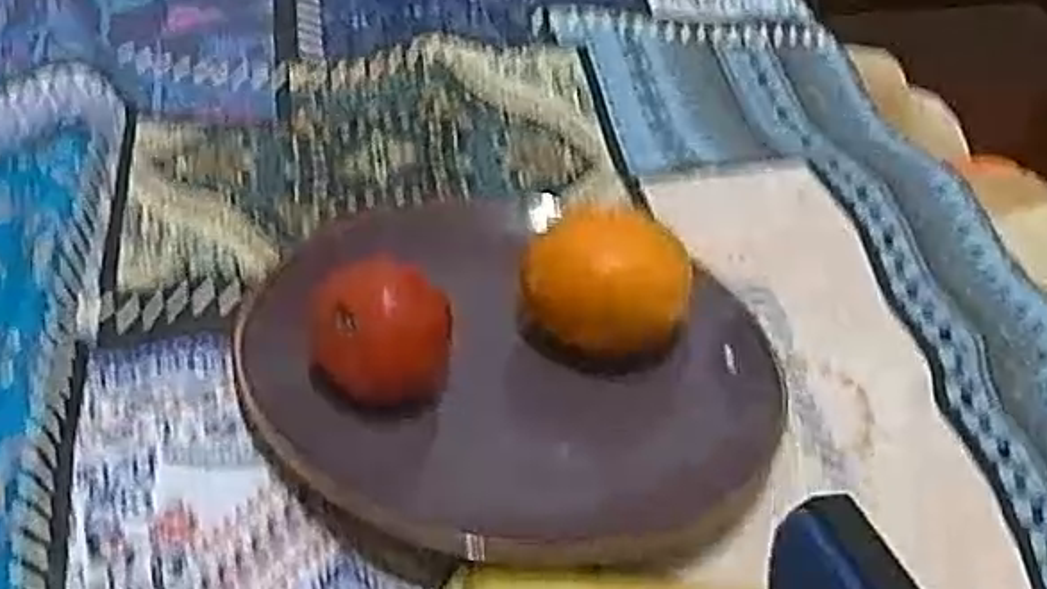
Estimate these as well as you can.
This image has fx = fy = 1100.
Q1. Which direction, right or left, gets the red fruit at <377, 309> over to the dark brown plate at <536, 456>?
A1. right

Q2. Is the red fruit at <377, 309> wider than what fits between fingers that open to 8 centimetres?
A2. No

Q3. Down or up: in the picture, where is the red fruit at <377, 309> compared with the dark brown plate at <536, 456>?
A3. up

